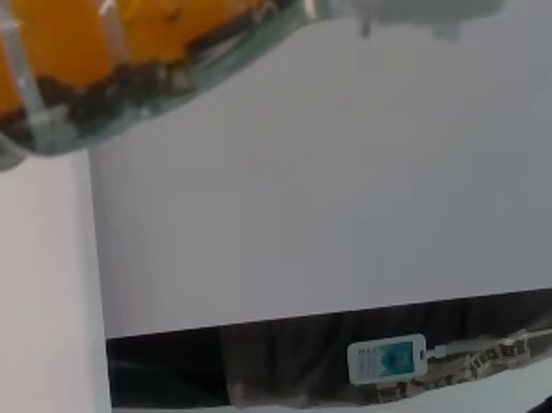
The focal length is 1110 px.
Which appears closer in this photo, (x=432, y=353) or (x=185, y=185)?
(x=185, y=185)

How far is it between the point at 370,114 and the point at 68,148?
672mm

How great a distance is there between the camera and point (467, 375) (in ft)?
5.22

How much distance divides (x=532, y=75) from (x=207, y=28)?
0.70 m

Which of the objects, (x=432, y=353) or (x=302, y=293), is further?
(x=432, y=353)

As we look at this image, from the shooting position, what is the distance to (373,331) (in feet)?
5.15

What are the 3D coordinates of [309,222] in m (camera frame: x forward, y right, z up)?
(0.807, 0.024, -0.011)

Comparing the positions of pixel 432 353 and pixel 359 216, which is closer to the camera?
pixel 359 216

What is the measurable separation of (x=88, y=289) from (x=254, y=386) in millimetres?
895

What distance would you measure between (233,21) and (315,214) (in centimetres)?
67.6

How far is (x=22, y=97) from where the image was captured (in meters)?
0.13

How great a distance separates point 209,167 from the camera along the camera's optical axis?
2.650 feet

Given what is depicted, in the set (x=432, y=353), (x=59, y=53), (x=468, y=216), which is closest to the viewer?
(x=59, y=53)

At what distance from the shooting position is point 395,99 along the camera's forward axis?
2.639 ft

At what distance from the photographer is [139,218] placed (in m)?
0.81

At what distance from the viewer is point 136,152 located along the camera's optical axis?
2.652 ft

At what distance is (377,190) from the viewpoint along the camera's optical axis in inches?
31.70

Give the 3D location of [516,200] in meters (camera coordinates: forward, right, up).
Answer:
(0.803, 0.175, 0.005)

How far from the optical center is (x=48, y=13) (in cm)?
12.1

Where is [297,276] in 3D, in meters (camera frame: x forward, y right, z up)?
(0.808, 0.015, -0.051)

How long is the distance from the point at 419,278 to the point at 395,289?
0.02 meters

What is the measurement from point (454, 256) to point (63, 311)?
295 mm

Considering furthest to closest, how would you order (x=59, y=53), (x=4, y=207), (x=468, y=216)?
(x=468, y=216) > (x=4, y=207) > (x=59, y=53)
